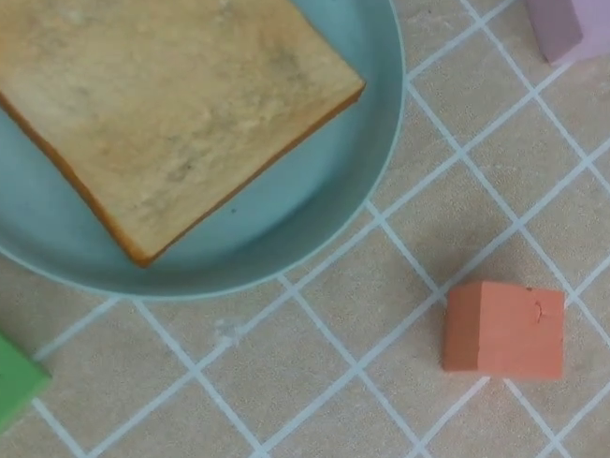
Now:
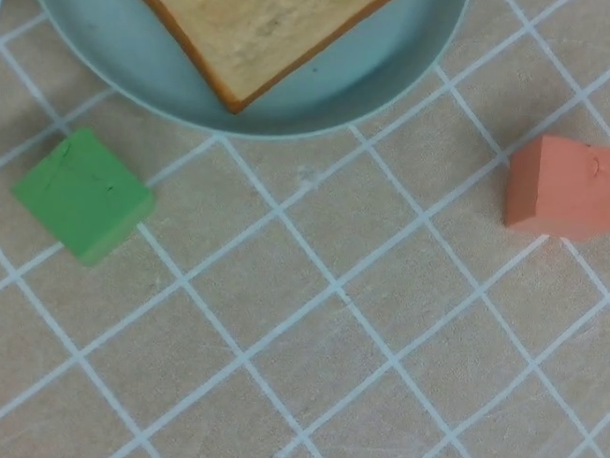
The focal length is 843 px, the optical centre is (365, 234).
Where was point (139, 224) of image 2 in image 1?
[34, 400]
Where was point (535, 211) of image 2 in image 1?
[476, 363]
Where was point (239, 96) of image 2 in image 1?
[148, 252]
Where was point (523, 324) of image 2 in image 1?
out of view
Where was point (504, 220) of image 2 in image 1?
[443, 364]
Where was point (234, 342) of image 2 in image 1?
out of view
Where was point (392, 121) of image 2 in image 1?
[319, 262]
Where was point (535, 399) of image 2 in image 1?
out of view
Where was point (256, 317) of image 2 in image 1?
out of view
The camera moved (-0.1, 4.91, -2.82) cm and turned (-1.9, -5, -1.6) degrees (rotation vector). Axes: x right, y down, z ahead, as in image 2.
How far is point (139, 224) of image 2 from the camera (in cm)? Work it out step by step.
In image 1: (34, 400)
Lens distortion: small
Corrected for the turn = (34, 400) rotated by (1.9, 5, 1.6) degrees = (114, 359)
Shift in y = 359 − 224 = 135 px
Pixels from centre = 359 − 234 = 125 px
Depth = (focal length × move down − pixels from centre × move ahead) ÷ shift = (843 × 4.91 − 125 × (-2.82)) ÷ 135 = (4139.13 − (-352.5)) ÷ 135 = 4491.63 ÷ 135 = 33.3 cm
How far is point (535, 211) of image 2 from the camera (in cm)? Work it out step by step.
In image 1: (476, 363)
Lens distortion: small
Corrected for the turn = (476, 363) rotated by (1.9, 5, 1.6) degrees = (548, 340)
Shift in y = 340 − 211 = 129 px
Pixels from centre = 340 − 234 = 106 px
Depth = (focal length × move down − pixels from centre × move ahead) ÷ shift = (843 × 4.91 − 106 × (-2.82)) ÷ 129 = (4139.13 − (-298.92)) ÷ 129 = 4438.05 ÷ 129 = 34.4 cm
